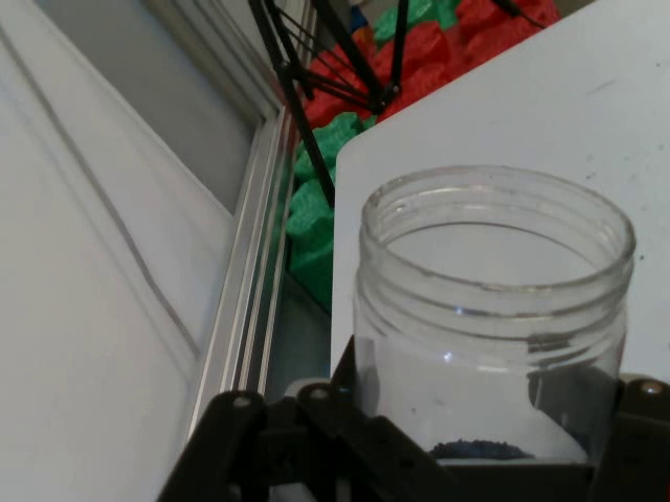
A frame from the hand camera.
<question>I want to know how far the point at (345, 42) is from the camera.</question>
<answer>approx. 86.8 cm</answer>
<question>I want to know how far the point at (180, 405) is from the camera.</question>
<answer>approx. 66.3 cm</answer>
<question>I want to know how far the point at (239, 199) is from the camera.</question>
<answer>approx. 91.4 cm</answer>
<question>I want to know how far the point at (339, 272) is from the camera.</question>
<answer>approx. 62.4 cm</answer>
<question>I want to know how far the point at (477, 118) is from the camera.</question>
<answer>approx. 67.0 cm</answer>
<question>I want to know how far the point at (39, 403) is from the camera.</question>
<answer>approx. 53.0 cm</answer>
